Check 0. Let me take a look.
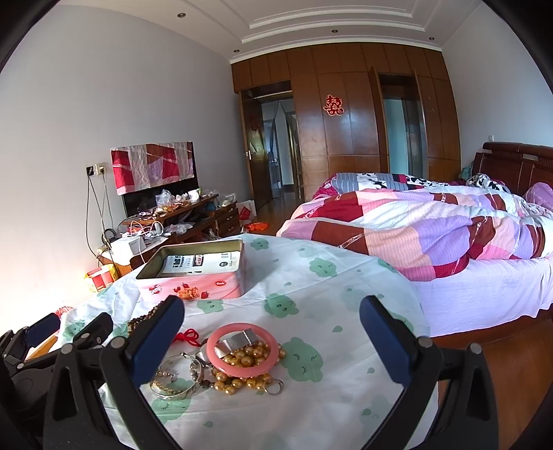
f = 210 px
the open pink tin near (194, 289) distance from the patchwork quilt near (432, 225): 66.9 cm
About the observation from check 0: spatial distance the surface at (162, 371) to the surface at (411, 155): 401.6 cm
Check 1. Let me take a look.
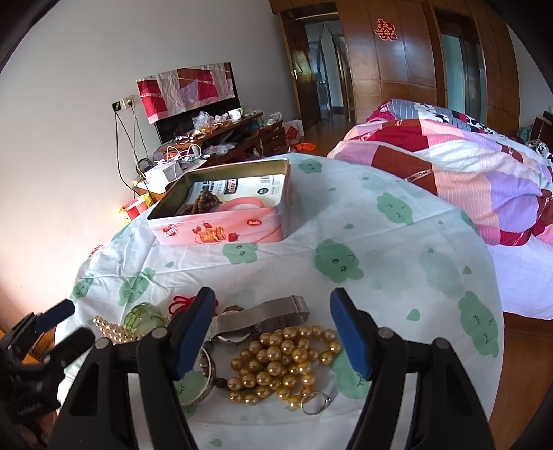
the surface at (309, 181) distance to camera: 34.5 cm
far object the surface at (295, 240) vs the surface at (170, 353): The surface at (295, 240)
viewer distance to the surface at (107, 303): 21.2 cm
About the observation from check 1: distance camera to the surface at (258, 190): 35.5 cm
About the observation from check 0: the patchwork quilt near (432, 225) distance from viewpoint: 51.5 cm
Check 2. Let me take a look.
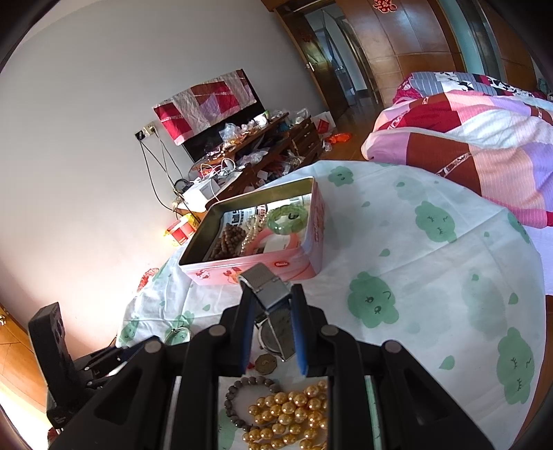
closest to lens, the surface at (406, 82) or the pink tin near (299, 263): The pink tin near (299, 263)
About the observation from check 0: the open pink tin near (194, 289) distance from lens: 32.8 cm
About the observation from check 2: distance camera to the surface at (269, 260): 22.6 cm
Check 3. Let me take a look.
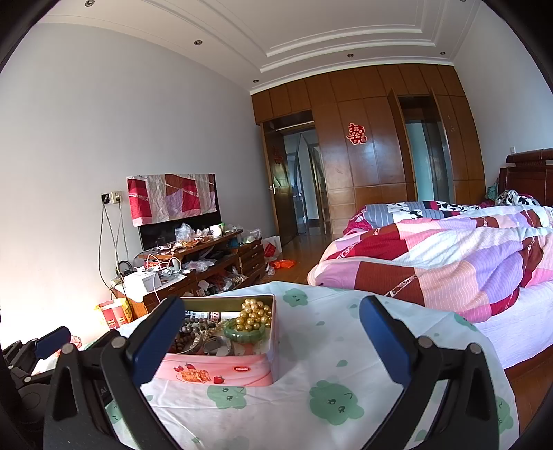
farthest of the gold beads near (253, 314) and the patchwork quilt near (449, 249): The patchwork quilt
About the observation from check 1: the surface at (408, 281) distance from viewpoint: 16.4 cm
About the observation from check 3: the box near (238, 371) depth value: 18.9 cm
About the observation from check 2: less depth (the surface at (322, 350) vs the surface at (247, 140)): The surface at (322, 350)
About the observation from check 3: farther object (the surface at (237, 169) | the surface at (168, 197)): The surface at (237, 169)
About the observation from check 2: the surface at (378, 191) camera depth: 27.0 cm
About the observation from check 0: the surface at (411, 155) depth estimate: 285.5 cm
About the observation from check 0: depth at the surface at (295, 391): 16.4 cm
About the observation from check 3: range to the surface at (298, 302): 36.5 cm
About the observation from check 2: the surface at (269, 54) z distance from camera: 185.7 cm
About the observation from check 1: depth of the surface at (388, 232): 21.9 cm
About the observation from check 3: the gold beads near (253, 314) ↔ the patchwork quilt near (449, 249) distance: 59.2 cm
